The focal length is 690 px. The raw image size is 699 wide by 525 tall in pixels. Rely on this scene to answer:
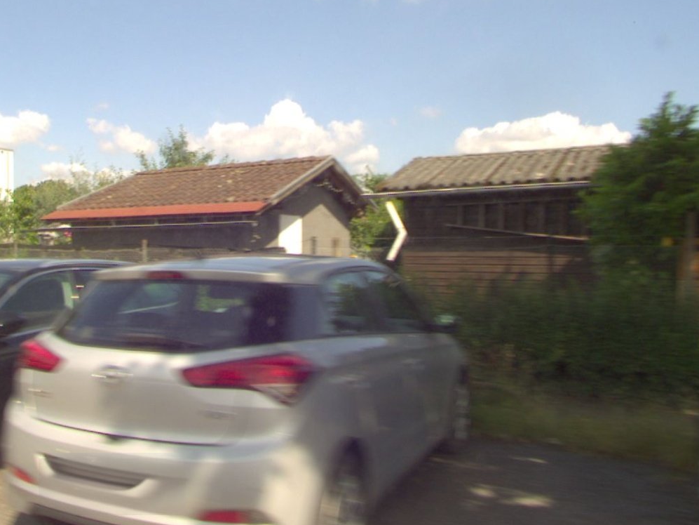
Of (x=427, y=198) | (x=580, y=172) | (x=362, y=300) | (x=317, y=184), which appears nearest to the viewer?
(x=362, y=300)

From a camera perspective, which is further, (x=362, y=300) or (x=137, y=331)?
(x=362, y=300)

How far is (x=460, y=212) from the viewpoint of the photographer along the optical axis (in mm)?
11009

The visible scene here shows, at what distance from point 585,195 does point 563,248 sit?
1.16 meters

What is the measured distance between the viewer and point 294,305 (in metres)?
3.09

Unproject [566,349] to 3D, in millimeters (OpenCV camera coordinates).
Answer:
(2310, 901, 8096)

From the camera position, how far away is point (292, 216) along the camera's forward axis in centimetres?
1341

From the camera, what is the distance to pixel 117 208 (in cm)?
1304

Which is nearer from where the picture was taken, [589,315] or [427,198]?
[589,315]

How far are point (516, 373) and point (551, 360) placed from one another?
450 mm

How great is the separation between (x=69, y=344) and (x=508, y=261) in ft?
28.0

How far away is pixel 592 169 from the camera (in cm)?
1056

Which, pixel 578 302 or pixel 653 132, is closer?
pixel 578 302

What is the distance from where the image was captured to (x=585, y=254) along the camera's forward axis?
10488mm

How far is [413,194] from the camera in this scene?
35.8 feet

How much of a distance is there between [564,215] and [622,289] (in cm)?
232

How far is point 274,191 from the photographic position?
1234 centimetres

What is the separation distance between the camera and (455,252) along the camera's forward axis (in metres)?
11.2

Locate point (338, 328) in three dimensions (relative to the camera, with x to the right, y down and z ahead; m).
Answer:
(-0.07, 0.33, 3.57)

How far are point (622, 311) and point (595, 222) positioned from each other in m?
1.42

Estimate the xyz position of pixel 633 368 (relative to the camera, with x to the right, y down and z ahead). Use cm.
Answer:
(288, 106, 784)

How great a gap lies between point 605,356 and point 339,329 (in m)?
5.02

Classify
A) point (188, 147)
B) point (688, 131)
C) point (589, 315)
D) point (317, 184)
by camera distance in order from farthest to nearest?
point (188, 147) → point (317, 184) → point (688, 131) → point (589, 315)
